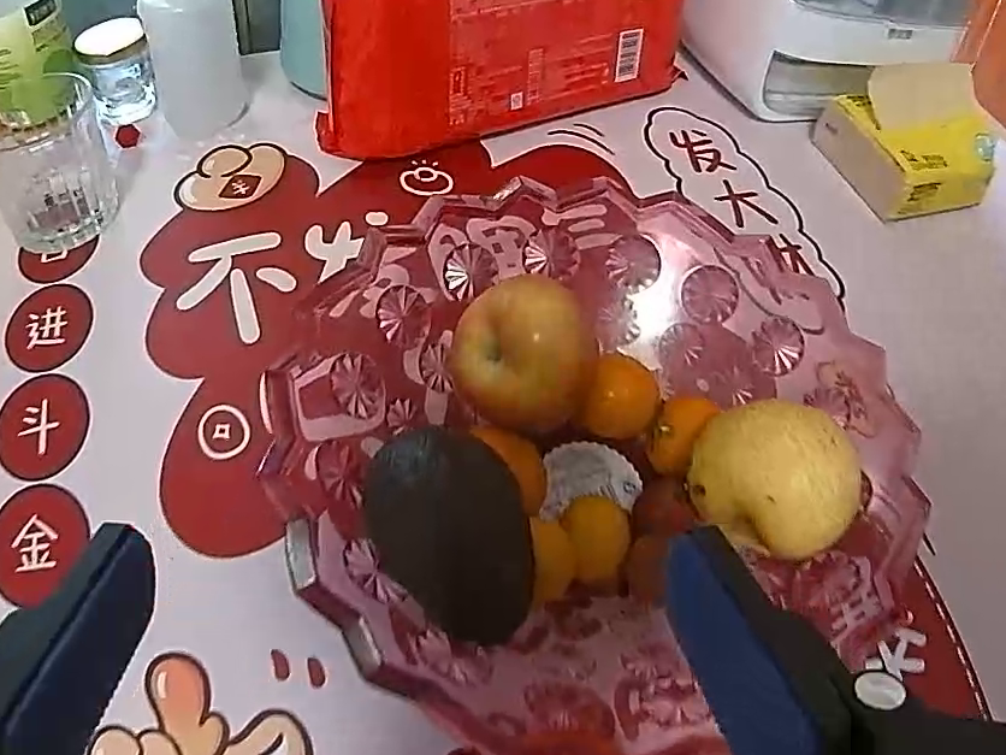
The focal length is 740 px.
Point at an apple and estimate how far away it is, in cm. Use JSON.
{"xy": [521, 351], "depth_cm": 29.5}
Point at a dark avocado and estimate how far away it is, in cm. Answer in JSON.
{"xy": [448, 524], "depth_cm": 23.9}
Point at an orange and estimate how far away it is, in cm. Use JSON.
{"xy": [621, 394], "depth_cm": 32.3}
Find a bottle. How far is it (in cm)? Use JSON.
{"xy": [187, 13], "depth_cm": 43.5}
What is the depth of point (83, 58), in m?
0.469
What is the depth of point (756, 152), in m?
0.502
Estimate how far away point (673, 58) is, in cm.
53.0
